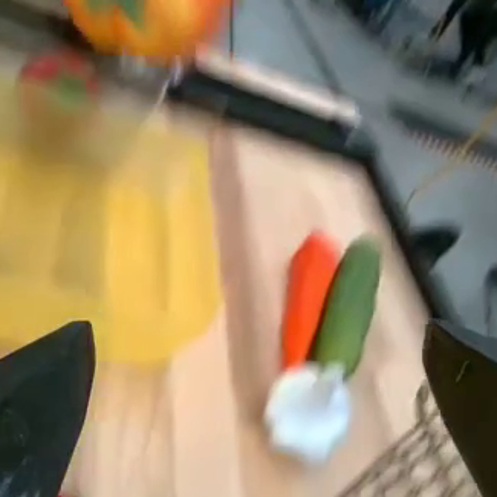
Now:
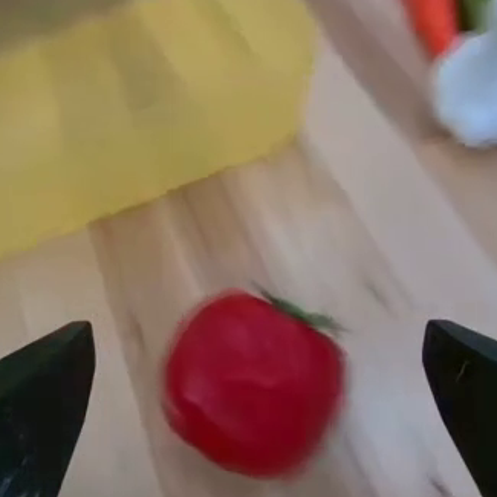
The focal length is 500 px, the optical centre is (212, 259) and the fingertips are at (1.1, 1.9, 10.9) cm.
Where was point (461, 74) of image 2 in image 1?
[294, 392]
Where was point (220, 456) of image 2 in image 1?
out of view
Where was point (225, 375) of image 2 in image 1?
out of view
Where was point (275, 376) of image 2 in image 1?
out of view
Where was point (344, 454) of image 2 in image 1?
out of view
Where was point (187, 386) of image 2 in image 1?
out of view
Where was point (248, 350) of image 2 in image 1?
out of view
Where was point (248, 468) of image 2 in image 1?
out of view
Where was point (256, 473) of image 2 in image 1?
out of view
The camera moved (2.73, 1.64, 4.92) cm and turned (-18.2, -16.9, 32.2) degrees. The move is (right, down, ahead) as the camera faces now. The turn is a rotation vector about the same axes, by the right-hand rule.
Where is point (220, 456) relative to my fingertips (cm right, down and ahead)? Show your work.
Same point in image 1: out of view, so can't triangulate
Depth ≈ 16.5 cm
Right of the camera = (x - centre x) · depth / focal length = (220 - 212) · 16.5 / 500 = 0.3 cm
Down from the camera = (y - centre y) · depth / focal length = (456 - 259) · 16.5 / 500 = 6.5 cm
From the fingertips = (right, down, depth) - fingertips = (0.3, 6.5, 16.5) - (1.1, 1.9, 10.9) = (-0.8, 4.6, 5.6) cm
Between the fingers? no
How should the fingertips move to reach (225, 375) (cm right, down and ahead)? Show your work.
Same point in image 1: out of view, so can't triangulate
Depth ≈ 16.3 cm
Right of the camera = (x - centre x) · depth / focal length = (225 - 212) · 16.3 / 500 = 0.4 cm
Down from the camera = (y - centre y) · depth / focal length = (375 - 259) · 16.3 / 500 = 3.8 cm
From the fingertips = (right, down, depth) - fingertips = (0.4, 3.8, 16.3) - (1.1, 1.9, 10.9) = (-0.7, 1.9, 5.4) cm
Between the fingers? no
